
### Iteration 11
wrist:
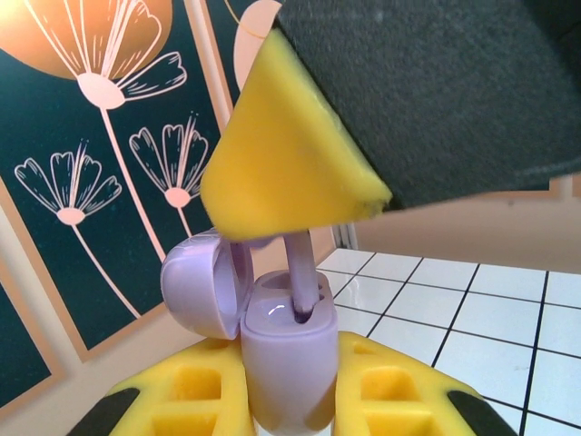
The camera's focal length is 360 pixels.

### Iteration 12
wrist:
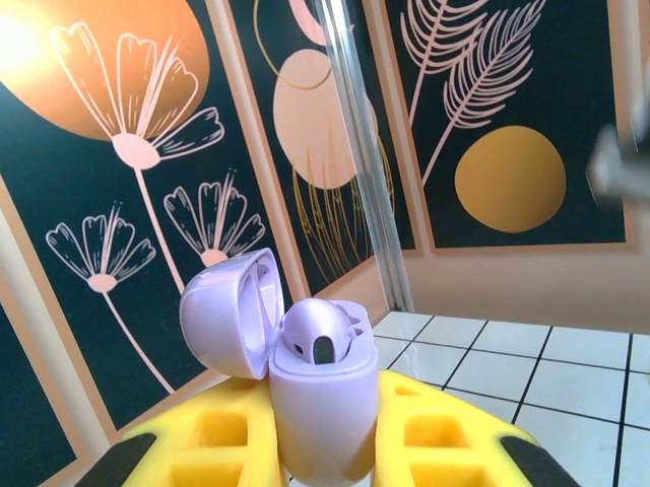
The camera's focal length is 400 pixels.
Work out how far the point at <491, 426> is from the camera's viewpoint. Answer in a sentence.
The camera is 6.6 centimeters from the point at <491, 426>.
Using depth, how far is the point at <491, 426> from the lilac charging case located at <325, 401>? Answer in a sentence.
It comes to 2.8 centimeters.
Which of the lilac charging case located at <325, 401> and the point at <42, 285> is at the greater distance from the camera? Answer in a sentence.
My answer is the point at <42, 285>.
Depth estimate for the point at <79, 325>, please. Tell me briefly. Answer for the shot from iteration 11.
43.9 centimeters.
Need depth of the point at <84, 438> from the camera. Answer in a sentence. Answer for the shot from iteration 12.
It's about 42.9 centimeters away.
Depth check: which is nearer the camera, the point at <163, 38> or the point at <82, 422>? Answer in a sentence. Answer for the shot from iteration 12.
I'd say the point at <82, 422>.
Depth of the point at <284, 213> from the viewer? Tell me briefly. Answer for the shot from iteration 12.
66.1 centimeters from the camera.
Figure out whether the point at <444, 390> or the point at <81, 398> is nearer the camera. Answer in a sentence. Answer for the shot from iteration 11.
I'd say the point at <444, 390>.
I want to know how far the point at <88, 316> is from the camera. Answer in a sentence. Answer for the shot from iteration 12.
It's 43.7 centimeters away.
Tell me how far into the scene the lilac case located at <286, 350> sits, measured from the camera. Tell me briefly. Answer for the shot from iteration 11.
Roughly 6.7 centimeters.
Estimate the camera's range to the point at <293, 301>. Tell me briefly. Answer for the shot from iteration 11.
Roughly 7.8 centimeters from the viewpoint.
